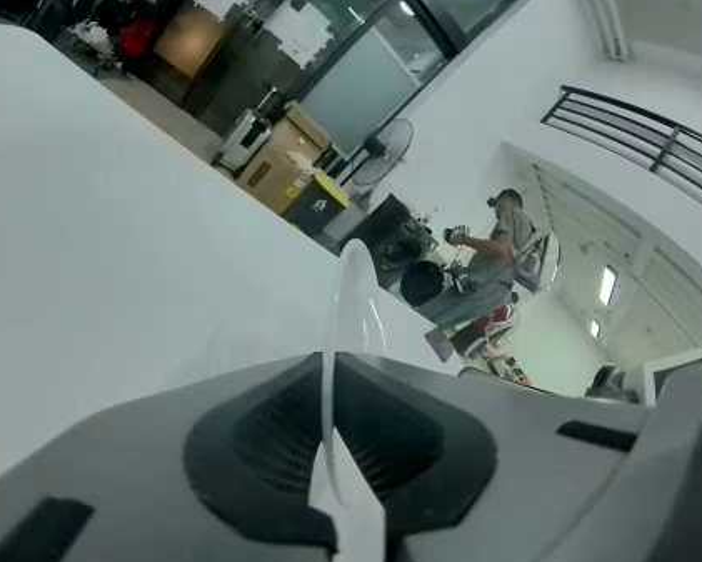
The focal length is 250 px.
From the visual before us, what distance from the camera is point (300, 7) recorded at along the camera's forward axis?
144.1 cm

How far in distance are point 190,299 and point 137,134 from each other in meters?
0.248

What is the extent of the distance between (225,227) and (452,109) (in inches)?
114.62

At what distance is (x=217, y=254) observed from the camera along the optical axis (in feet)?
0.786

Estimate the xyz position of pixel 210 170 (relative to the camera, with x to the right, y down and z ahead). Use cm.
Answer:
(-20.5, -15.6, 31.0)

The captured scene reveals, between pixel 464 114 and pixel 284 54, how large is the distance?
2018 millimetres

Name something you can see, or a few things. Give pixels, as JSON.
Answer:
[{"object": "clear plate", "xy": [345, 297]}]

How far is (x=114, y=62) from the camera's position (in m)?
1.118

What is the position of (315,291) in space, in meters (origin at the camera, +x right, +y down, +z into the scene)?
(-0.048, 0.015, 0.348)

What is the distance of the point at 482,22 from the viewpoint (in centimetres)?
183.9

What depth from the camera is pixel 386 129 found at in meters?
2.426

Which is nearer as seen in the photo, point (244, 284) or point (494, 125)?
point (244, 284)

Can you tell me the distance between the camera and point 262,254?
0.983ft

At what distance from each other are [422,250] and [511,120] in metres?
2.012

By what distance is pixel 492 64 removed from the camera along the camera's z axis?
76.54 inches

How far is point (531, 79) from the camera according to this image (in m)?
2.107

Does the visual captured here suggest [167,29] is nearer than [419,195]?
Yes

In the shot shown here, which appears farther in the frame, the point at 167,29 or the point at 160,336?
the point at 167,29
